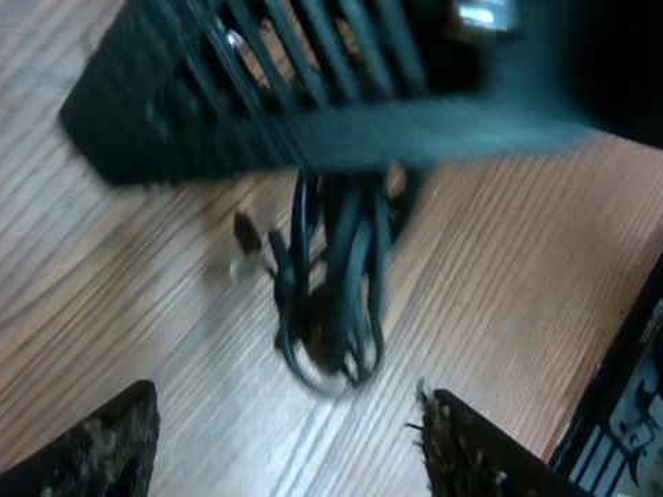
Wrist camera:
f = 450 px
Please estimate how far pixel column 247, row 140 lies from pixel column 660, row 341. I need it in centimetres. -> 43.0 cm.
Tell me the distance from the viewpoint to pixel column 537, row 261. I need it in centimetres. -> 36.2 cm.
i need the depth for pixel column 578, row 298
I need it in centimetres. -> 38.4 cm.
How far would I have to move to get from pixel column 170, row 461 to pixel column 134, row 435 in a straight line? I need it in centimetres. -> 18.0 cm.
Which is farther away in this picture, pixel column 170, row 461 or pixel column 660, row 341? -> Pixel column 660, row 341.
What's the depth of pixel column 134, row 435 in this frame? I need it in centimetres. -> 8.0 cm.
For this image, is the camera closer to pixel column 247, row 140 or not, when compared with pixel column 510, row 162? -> Yes.
